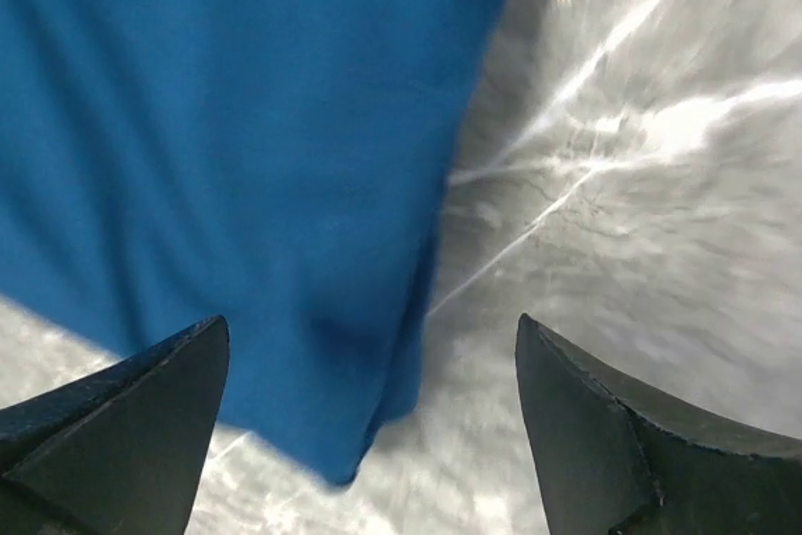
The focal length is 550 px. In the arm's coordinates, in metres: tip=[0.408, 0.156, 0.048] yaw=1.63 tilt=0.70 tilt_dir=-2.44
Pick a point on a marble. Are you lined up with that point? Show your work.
Marble: at (638, 181)
Spot straight below the gripper: (390, 313)
Error right in the image ≈ 0.058 m
Error up in the image ≈ 0.040 m
Image right, in the arm's axes = (cos(yaw), sin(yaw)) = (cos(1.63), sin(1.63)) = (-0.059, 0.998)
Image up, in the arm's axes = (-sin(yaw), cos(yaw)) = (-0.998, -0.059)
Move = error right × image right + error up × image up = 0.058 × (-0.059, 0.998) + 0.040 × (-0.998, -0.059) = (-0.043, 0.056) m
New position = tip + move = (0.408, 0.156) + (-0.043, 0.056) = (0.365, 0.212) m
Distance to move = √((-0.043)² + 0.056²) = 0.071 m
Lined up (within 0.02 m)? 0.071 ≥ 0.02, so no
